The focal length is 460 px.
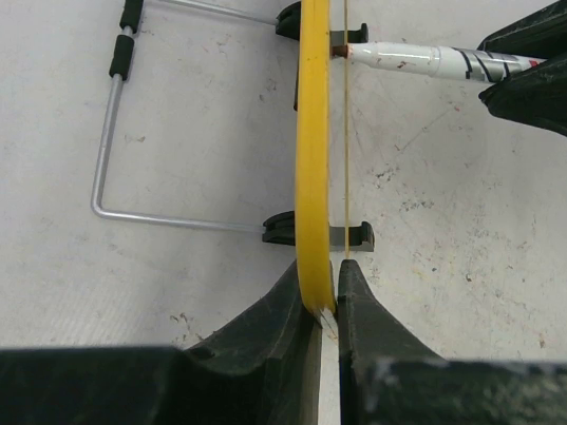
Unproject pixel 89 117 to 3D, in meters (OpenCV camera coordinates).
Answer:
(-0.112, -0.055, 0.283)

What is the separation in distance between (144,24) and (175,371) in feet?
1.047

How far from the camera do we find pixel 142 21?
31.2 cm

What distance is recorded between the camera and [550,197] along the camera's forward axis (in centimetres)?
38.2

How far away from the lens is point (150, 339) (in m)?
0.257

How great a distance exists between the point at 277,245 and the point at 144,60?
0.476 ft

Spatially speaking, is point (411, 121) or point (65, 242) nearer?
point (65, 242)

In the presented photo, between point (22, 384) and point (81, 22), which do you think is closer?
point (22, 384)

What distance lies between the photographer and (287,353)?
0.078 m

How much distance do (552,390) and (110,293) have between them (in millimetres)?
255

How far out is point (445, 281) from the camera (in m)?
0.323

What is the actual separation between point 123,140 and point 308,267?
0.754 feet

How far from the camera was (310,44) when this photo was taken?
0.088 metres

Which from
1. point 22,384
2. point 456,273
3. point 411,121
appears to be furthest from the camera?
point 411,121

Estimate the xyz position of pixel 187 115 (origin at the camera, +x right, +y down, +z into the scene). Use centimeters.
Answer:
(-6.0, -6.2, 30.2)

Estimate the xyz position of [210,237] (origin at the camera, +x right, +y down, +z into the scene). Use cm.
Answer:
(-4.2, 1.5, 28.2)

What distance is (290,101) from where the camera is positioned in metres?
0.329

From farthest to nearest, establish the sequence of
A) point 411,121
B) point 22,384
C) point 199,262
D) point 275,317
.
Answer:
point 411,121 > point 199,262 > point 275,317 > point 22,384

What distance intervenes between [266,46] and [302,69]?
266 mm

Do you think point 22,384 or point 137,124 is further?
point 137,124

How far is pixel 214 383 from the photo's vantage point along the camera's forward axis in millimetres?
42

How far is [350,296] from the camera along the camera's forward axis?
0.351 ft
